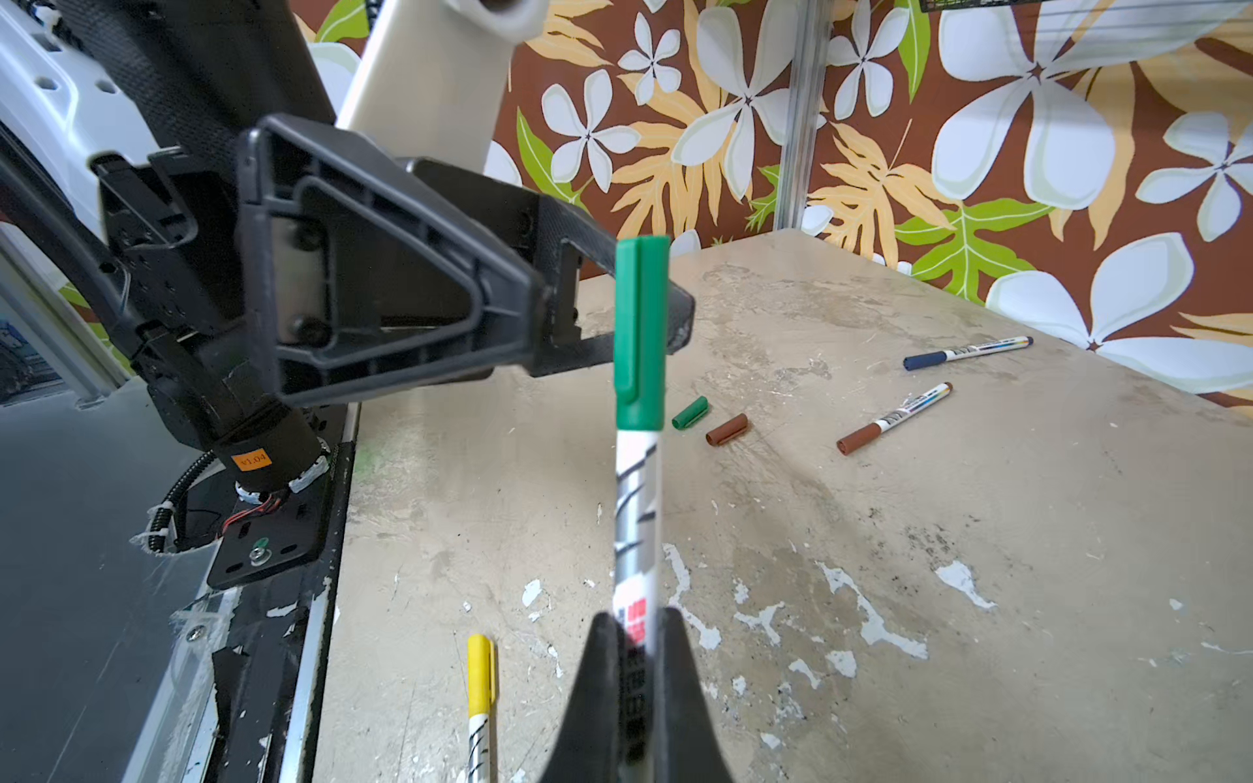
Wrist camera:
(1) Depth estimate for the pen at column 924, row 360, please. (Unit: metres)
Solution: 0.440 metres
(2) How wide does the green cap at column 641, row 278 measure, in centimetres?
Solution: 1.1 centimetres
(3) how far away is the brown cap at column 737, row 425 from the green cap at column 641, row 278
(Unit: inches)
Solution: 12.4 inches
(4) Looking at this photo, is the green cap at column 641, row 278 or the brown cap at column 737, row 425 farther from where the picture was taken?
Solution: The brown cap
